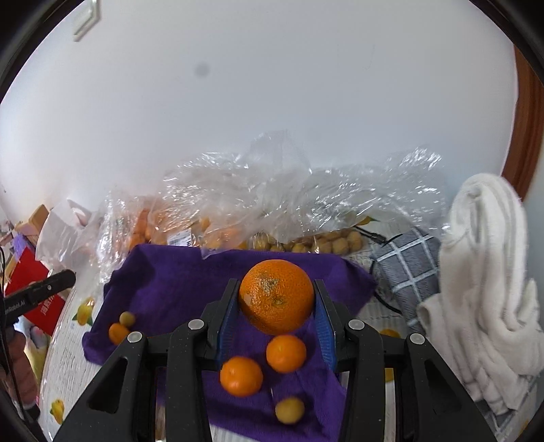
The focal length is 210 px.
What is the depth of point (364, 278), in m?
0.230
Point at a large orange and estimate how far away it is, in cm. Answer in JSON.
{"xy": [276, 296], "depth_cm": 10.0}
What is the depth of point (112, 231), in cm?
30.9
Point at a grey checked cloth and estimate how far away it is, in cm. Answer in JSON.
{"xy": [408, 265], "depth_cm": 20.7}
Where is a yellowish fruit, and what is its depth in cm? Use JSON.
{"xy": [290, 410], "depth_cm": 13.4}
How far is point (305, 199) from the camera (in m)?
0.231
